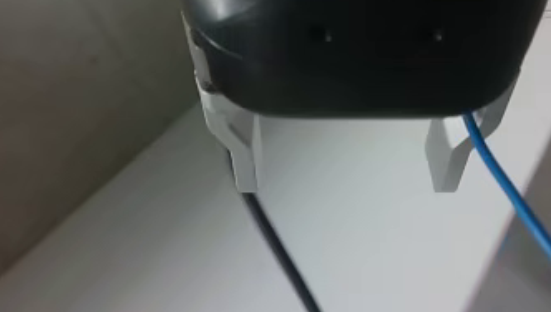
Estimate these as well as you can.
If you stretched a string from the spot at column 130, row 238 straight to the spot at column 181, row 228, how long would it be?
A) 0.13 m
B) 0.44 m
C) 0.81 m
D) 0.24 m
D
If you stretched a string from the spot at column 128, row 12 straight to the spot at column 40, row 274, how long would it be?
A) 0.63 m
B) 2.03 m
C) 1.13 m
C
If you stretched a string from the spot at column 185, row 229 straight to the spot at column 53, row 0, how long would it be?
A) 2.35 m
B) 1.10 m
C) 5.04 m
B
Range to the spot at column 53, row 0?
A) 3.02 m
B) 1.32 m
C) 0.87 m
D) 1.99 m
D
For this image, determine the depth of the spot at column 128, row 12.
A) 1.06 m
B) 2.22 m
B
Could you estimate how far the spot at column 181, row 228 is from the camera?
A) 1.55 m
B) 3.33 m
A
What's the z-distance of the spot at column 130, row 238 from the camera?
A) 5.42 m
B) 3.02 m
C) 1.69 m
C
